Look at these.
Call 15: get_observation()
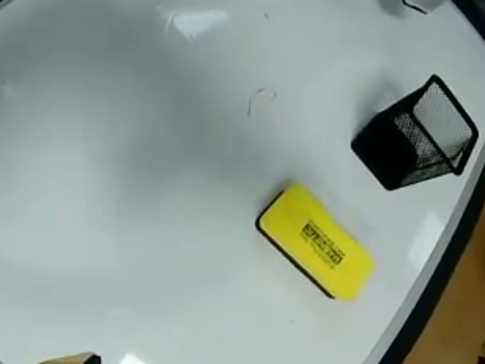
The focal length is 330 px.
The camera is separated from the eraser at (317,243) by 0.28 metres.
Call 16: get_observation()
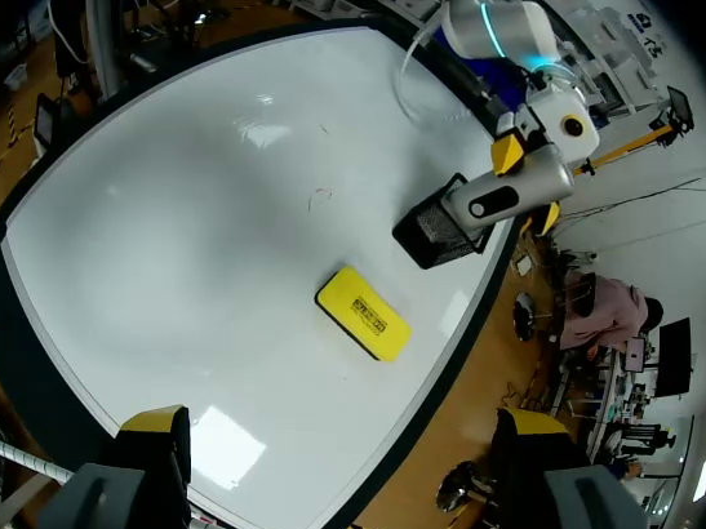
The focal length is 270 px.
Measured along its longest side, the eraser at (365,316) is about 0.11 metres.
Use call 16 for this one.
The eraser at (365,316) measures 0.06 metres across.
